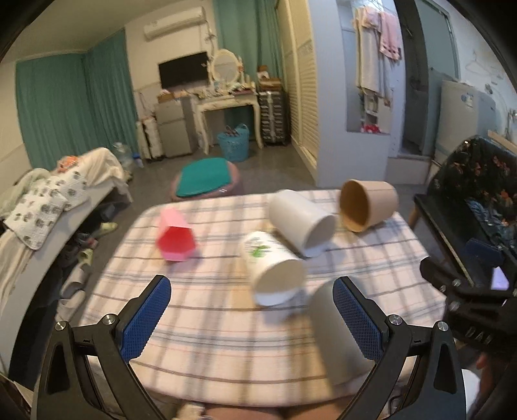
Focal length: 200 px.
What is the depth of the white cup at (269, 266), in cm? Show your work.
Physical span ≈ 5.8 cm
Edges: (248, 273), (298, 258)
Span in the image = √((298 − 248)² + (273 − 258)²) = 52 px
Distance = focal length × physical span ÷ span in the image = 200 × 5.8 ÷ 52 = 22.3 cm
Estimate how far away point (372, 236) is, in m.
0.30
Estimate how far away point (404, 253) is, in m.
0.26
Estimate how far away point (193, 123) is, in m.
2.46
